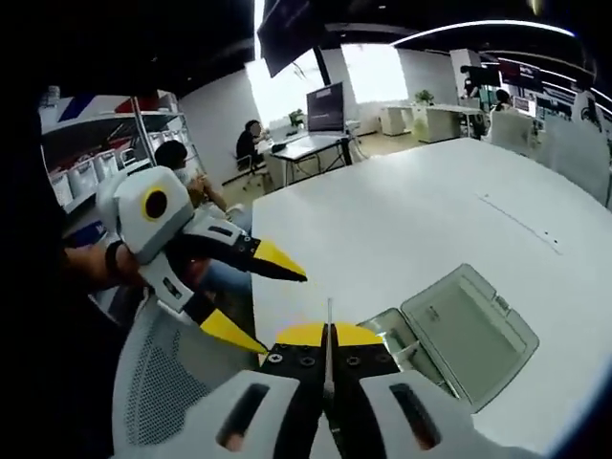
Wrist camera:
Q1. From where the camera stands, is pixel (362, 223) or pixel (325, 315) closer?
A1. pixel (325, 315)

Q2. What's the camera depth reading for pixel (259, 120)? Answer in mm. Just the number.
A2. 3547

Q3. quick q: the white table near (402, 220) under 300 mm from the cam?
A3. no

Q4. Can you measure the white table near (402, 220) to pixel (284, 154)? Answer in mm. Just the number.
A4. 599

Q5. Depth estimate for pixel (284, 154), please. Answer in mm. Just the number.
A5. 804

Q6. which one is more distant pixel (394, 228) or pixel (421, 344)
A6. pixel (394, 228)

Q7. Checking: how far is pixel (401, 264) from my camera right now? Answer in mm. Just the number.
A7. 320

